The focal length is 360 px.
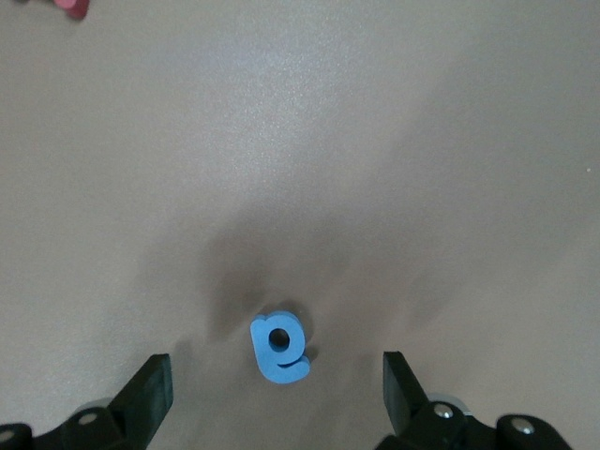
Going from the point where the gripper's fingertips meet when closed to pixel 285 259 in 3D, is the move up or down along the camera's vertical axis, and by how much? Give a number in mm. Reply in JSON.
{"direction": "up", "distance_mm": 45}

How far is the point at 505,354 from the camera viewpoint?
0.18m

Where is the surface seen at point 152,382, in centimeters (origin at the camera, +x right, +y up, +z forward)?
(-5.4, -5.6, 12.9)

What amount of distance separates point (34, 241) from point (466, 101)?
20.8 centimetres

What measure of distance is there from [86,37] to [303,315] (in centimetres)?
15.7

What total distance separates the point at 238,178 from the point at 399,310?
0.10 metres

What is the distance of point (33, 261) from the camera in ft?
0.54

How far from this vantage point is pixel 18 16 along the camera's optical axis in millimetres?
154

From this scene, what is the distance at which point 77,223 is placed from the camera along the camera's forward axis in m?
0.16

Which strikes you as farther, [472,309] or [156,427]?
[472,309]

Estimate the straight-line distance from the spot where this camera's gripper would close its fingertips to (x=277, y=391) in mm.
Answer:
24

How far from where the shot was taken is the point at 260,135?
0.16 metres

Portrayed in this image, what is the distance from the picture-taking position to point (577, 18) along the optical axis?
0.536 feet

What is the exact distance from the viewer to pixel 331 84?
0.531 feet

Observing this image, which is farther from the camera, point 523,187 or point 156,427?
point 523,187

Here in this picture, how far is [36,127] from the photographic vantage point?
0.16m

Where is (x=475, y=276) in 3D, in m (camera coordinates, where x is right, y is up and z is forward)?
(0.083, -0.024, 0.174)

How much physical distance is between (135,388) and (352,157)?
125 millimetres

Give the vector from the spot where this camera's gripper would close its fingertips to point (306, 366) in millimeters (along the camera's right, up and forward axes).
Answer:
(13, -4, 1)

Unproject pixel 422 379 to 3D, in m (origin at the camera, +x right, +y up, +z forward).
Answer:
(0.059, -0.075, 0.178)

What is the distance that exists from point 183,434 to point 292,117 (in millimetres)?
161

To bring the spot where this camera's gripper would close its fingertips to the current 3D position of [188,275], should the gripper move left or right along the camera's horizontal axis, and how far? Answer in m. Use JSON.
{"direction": "left", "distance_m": 0.042}

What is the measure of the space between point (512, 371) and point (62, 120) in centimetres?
24.4

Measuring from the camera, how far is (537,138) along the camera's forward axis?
0.17m

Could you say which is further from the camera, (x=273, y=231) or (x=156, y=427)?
(x=273, y=231)
